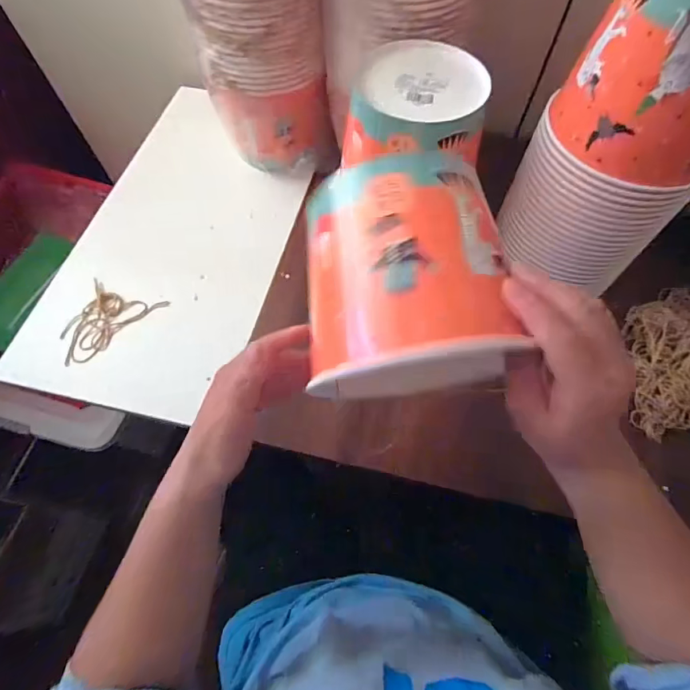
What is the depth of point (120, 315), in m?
0.538
